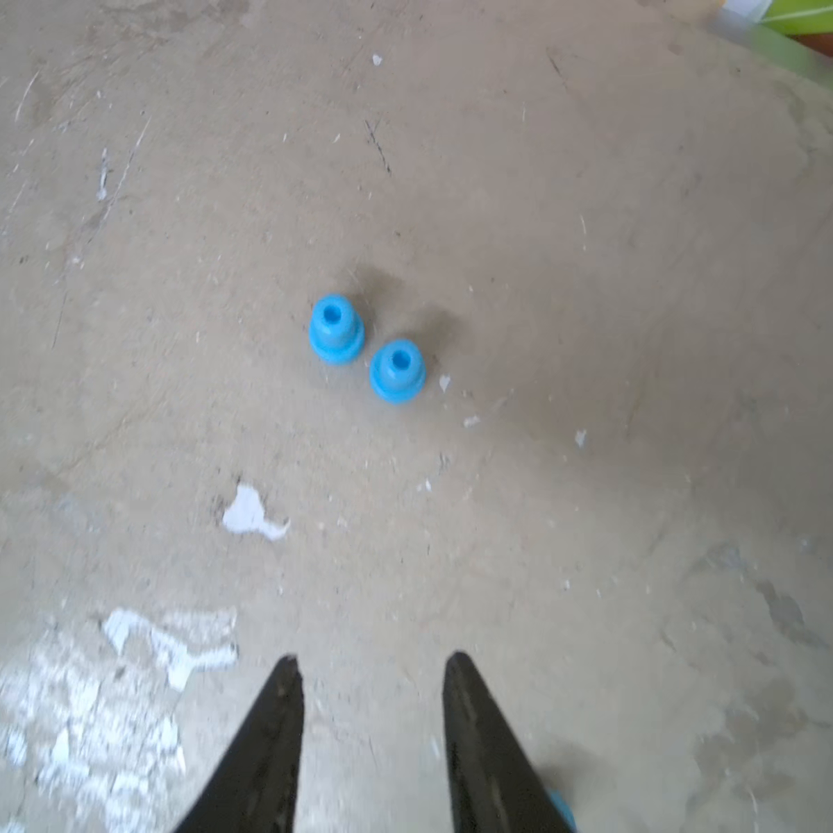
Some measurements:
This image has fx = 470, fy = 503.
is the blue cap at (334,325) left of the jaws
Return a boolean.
true
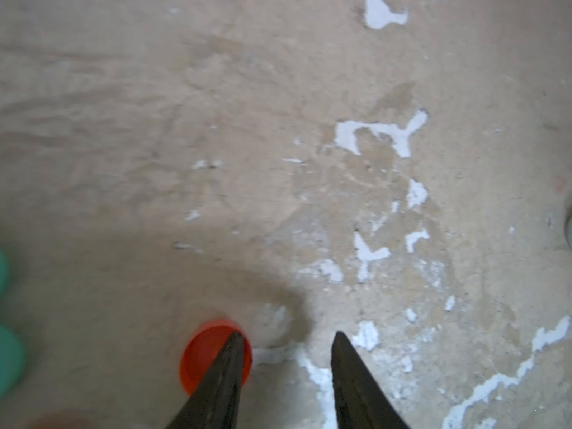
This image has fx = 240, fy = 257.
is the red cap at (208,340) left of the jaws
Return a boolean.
true
